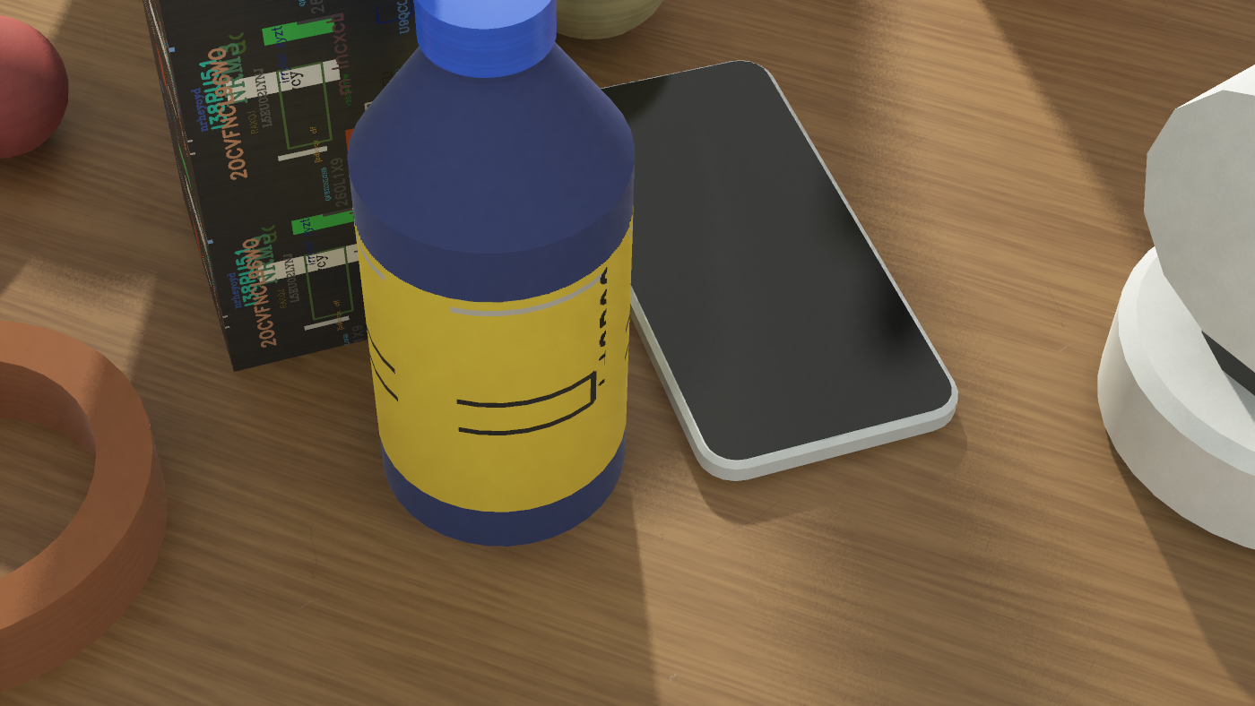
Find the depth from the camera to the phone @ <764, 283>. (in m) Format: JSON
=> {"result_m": 0.550}
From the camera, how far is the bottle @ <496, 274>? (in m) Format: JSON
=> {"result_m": 0.421}
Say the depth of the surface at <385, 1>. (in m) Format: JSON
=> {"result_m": 0.459}
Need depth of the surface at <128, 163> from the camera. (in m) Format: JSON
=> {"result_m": 0.589}
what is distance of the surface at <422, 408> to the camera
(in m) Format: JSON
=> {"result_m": 0.463}
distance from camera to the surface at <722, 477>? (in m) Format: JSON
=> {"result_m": 0.511}
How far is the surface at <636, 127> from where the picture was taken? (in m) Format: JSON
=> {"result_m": 0.593}
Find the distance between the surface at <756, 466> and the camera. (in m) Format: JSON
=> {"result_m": 0.508}
